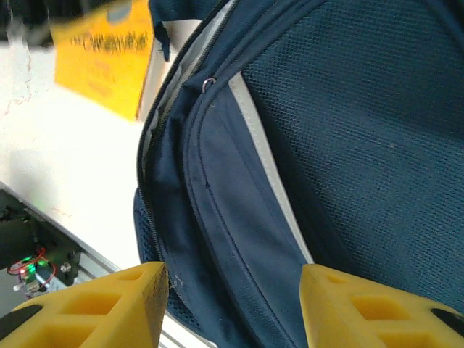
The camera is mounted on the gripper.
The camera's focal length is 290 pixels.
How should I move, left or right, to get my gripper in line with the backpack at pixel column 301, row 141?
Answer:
right
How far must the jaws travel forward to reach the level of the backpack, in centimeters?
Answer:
9
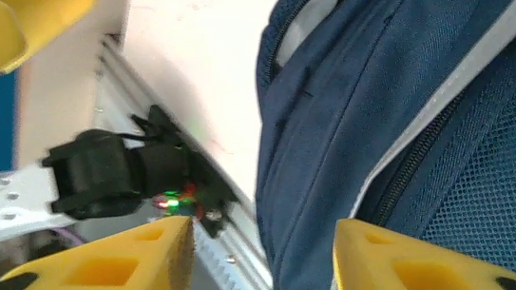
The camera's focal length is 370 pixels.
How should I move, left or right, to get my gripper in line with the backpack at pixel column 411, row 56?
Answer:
right
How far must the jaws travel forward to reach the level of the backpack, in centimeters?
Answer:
10
